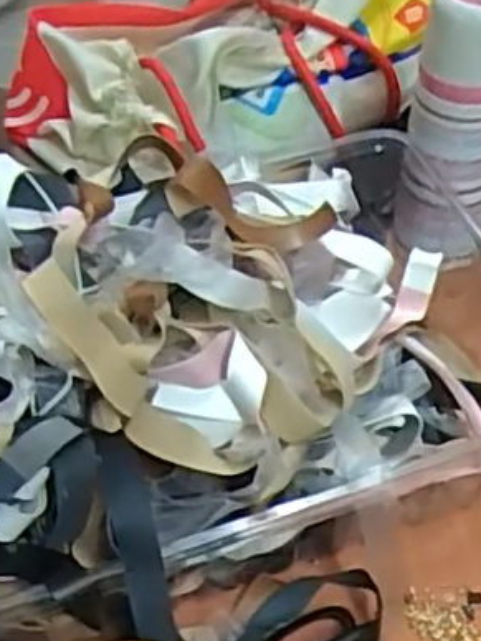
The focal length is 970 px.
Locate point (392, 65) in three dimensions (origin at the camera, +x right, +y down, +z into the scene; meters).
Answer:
(0.114, -0.190, 0.755)

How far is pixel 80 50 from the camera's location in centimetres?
76.0

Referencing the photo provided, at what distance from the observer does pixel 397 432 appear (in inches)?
21.49

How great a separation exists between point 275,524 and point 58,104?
44.1 cm

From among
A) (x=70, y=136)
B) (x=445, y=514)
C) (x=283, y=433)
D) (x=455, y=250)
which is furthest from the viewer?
(x=70, y=136)

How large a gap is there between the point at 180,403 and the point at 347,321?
0.120m

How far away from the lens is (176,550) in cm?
46.7

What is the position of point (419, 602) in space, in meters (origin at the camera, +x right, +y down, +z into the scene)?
(0.103, 0.162, 0.544)

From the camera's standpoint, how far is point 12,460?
429mm

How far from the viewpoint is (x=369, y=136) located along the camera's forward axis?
2.170 ft

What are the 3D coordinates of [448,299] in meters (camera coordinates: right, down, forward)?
(0.145, -0.014, 0.678)

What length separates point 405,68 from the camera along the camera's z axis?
0.763 m

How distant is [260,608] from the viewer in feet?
1.758

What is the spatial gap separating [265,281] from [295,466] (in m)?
0.107

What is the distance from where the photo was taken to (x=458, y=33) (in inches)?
23.51

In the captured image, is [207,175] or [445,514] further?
[445,514]

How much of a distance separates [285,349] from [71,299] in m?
0.123

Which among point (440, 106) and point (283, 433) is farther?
point (440, 106)

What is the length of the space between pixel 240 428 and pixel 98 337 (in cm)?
8.6

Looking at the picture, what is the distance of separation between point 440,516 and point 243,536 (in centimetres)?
16.0

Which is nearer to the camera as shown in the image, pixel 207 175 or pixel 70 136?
pixel 207 175

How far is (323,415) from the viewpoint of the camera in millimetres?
491

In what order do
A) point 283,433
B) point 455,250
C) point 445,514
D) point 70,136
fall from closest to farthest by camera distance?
point 283,433
point 445,514
point 455,250
point 70,136
